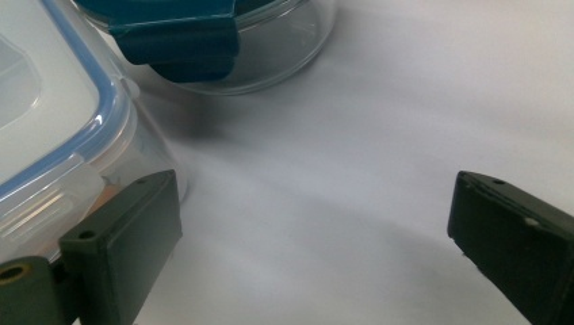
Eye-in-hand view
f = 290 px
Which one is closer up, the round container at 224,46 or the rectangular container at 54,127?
The round container.
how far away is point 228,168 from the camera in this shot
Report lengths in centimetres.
About 15.0 centimetres from the camera.
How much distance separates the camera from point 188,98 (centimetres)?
17.6 centimetres from the camera.
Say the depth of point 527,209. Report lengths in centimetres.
Close to 6.6 centimetres.
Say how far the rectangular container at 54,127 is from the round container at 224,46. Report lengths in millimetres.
141 millimetres
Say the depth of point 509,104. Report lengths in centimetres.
Estimated at 14.2 centimetres.
